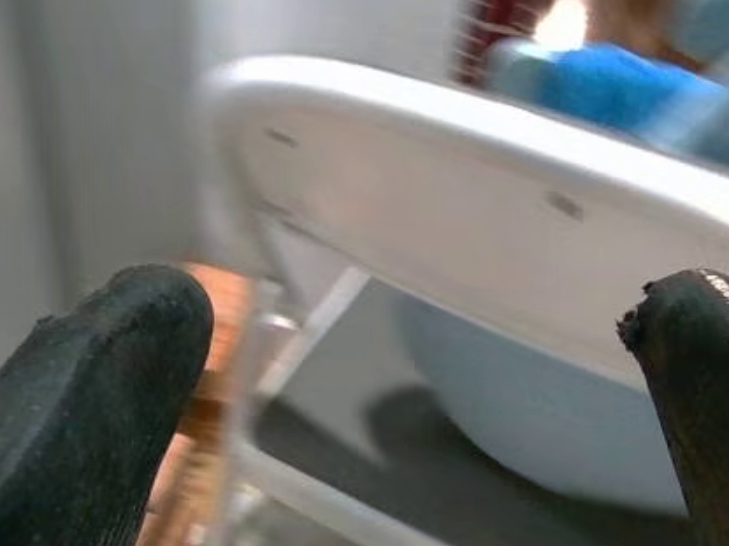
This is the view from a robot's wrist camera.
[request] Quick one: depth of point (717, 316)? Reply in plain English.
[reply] From the lens, point (717, 316) is about 8 centimetres away.
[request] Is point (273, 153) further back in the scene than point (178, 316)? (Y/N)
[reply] Y
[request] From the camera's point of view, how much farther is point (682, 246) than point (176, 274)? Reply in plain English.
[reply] The extra depth of point (682, 246) over point (176, 274) is 14 centimetres.
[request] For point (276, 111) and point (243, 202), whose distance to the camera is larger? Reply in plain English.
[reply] Comparing point (243, 202) and point (276, 111), the more distant object is point (243, 202).
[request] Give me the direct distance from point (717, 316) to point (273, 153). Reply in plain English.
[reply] The actual distance between point (717, 316) and point (273, 153) is close to 27 centimetres.
